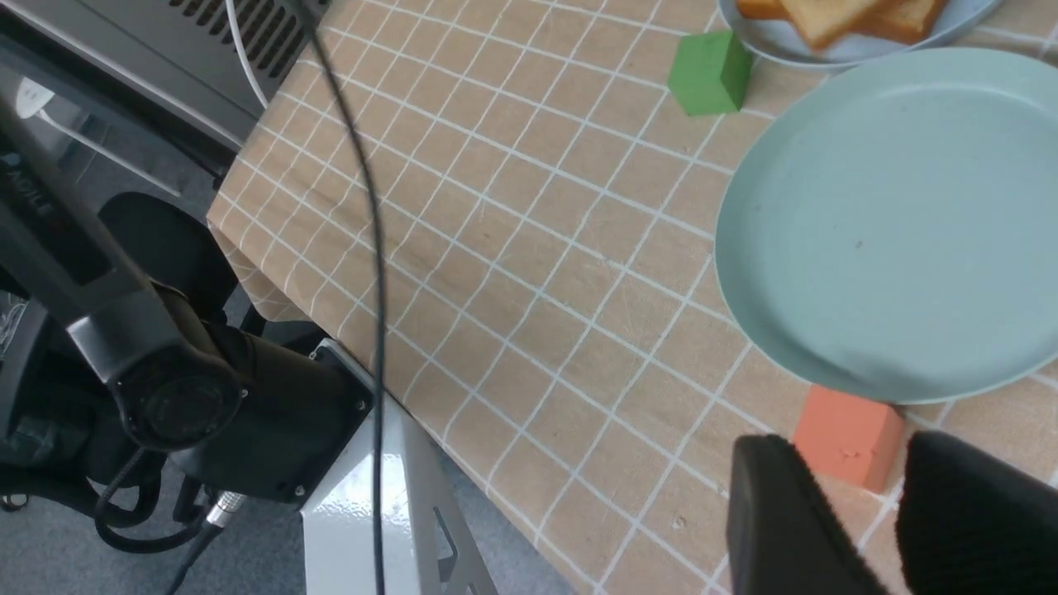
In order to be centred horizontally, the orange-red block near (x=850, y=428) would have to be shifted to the left.
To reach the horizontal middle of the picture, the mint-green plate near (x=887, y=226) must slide left.
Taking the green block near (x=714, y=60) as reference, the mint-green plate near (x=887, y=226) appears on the right side in the photo.
